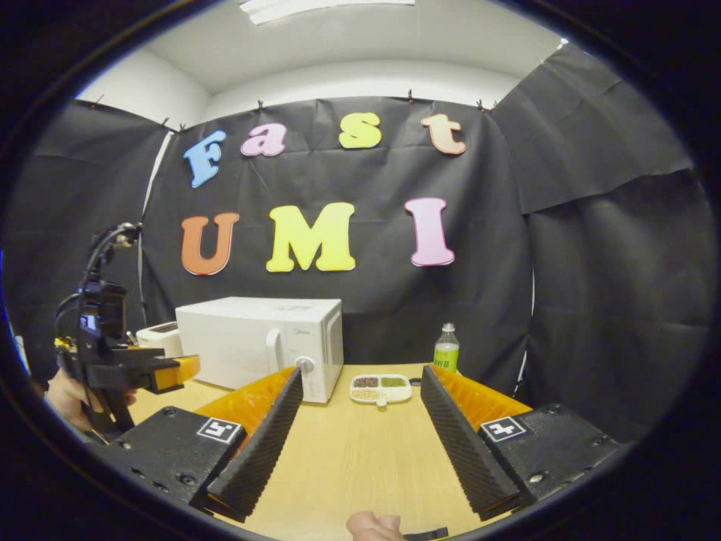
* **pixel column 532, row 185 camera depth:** 29.7 inches
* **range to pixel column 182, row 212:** 35.1 inches
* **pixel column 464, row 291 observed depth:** 34.7 inches
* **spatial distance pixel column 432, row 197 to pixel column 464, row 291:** 17.6 inches
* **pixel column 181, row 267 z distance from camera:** 34.5 inches
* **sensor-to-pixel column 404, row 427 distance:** 15.3 inches
